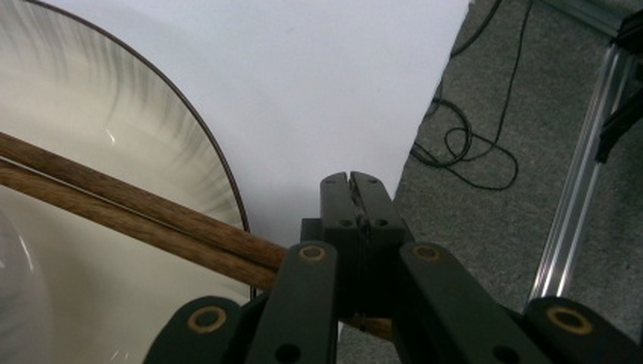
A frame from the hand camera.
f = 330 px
how far is the surface at (526,269) from the surface at (73,349) in real life
(Unit: m)
0.994m

how far is the surface at (108,294) from the surface at (534,254) in real life
(Unit: m)
1.003m

how far is the surface at (599,252) from the surface at (293,65) in real life
(Unit: m)
1.115m

